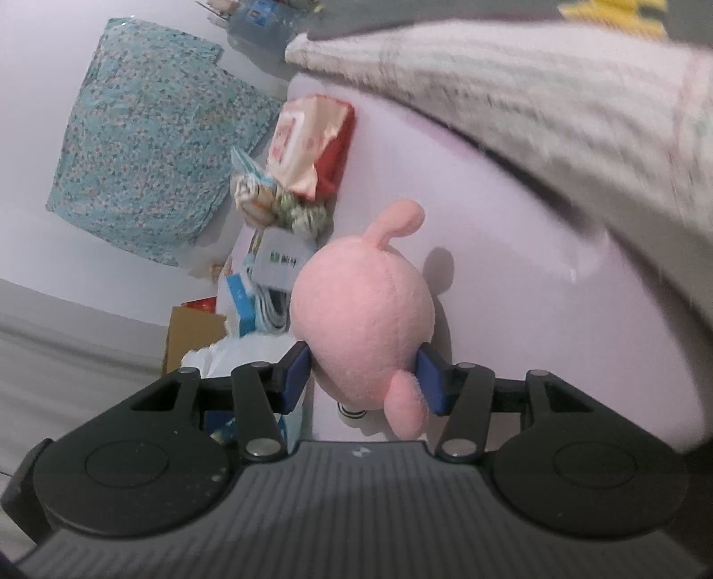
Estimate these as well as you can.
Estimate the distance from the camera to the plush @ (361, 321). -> 0.12 m
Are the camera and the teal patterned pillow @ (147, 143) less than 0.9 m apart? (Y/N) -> N
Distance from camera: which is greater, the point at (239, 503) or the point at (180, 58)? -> the point at (180, 58)
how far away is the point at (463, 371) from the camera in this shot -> 0.10 m
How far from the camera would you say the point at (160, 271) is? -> 1.72 m
